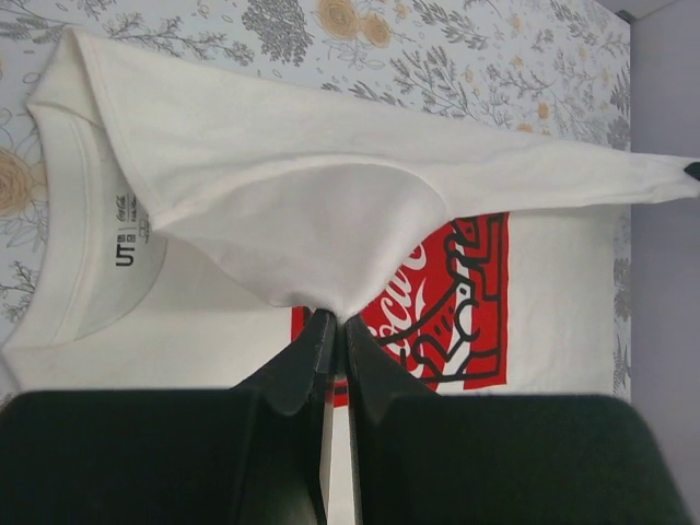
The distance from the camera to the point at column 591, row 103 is 57.3 centimeters.
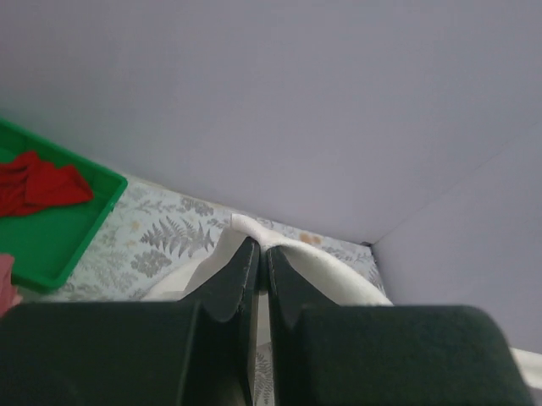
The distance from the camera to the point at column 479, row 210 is 79.0 centimeters.
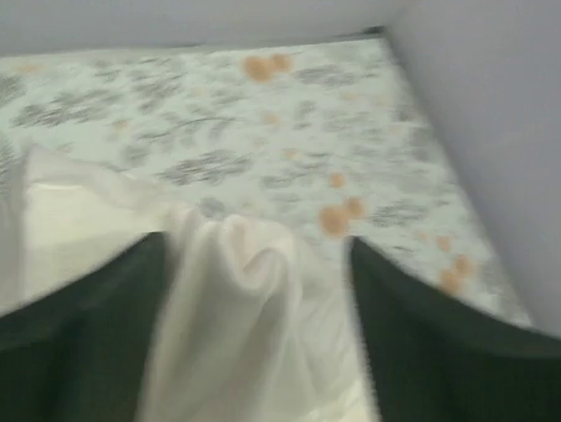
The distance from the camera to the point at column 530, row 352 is 6.4 centimeters.
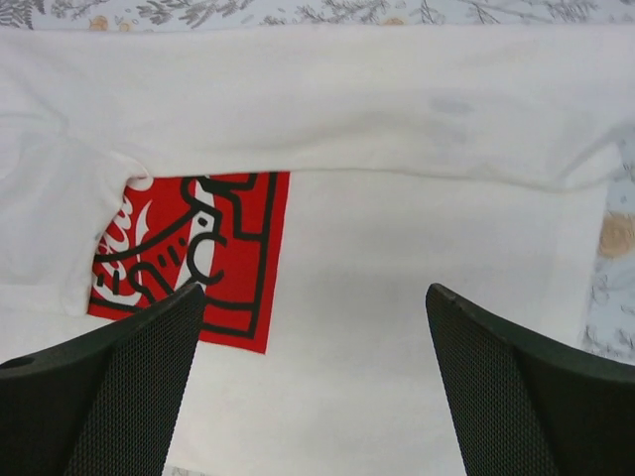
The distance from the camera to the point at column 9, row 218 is 36.5 centimeters.
